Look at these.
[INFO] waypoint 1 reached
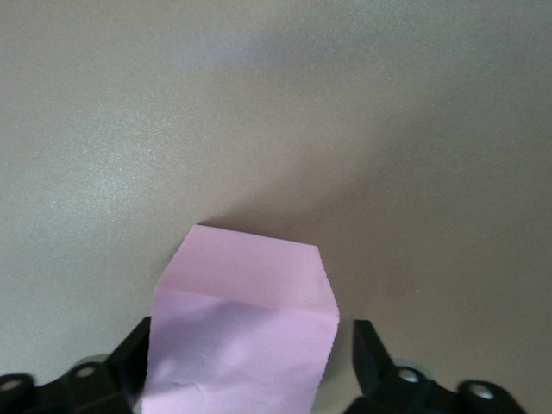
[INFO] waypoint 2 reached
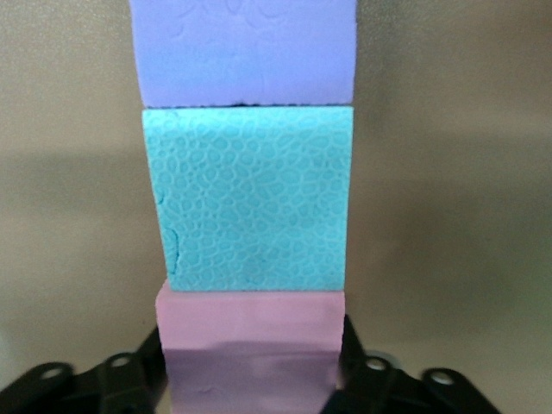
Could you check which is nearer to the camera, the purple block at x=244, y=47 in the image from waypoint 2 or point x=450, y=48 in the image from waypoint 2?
Going with the purple block at x=244, y=47 in the image from waypoint 2.
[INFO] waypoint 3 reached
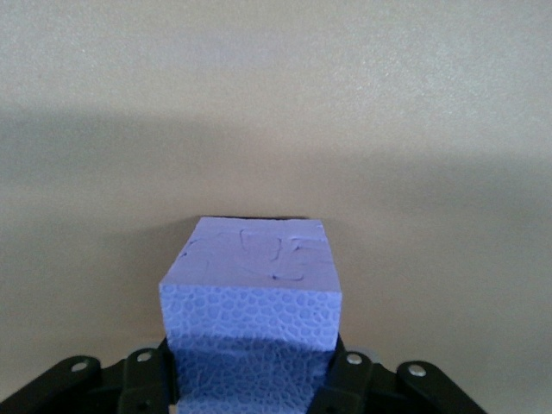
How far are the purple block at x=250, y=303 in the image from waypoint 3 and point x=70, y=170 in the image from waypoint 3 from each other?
My estimate is 11.2 centimeters.
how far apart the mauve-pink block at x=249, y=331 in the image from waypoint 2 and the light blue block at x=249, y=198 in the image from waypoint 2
Somewhere around 4.8 centimeters.
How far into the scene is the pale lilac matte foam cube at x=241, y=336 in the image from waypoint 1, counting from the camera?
Close to 11.1 centimeters.
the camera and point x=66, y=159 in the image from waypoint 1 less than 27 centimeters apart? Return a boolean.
true
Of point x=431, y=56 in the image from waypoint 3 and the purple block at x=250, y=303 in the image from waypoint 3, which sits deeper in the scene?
It would be point x=431, y=56 in the image from waypoint 3.
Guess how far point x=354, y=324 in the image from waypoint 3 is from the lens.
I'd estimate 19.2 centimeters.
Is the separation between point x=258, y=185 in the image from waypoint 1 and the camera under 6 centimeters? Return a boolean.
false
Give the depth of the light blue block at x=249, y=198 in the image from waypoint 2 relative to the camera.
Looks like 10.2 centimeters.
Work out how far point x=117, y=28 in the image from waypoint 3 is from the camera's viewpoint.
It's roughly 14.0 centimeters from the lens.
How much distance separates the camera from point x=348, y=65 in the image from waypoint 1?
Roughly 14.2 centimeters from the viewpoint.
